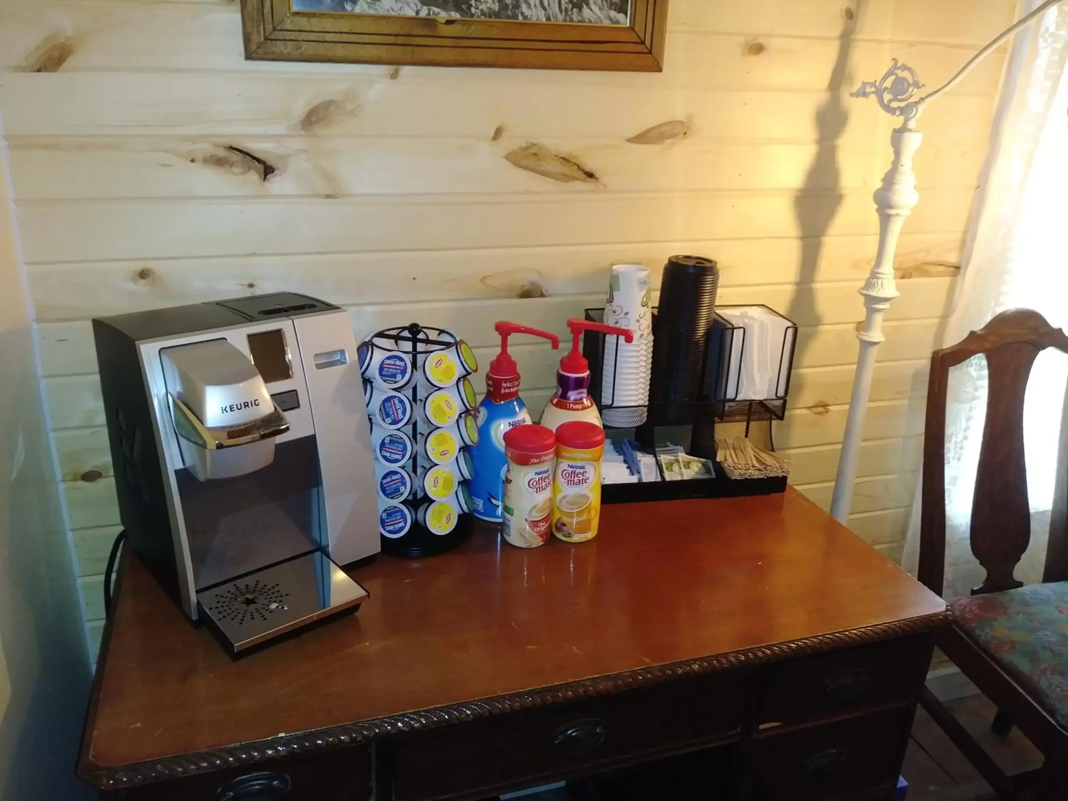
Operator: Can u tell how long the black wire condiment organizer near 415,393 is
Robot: 0.3 meters
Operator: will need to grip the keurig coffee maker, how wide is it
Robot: 0.3 meters
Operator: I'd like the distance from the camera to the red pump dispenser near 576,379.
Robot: 1.6 meters
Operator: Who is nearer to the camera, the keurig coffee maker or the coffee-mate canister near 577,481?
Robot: the keurig coffee maker
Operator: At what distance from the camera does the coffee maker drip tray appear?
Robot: 1.4 meters
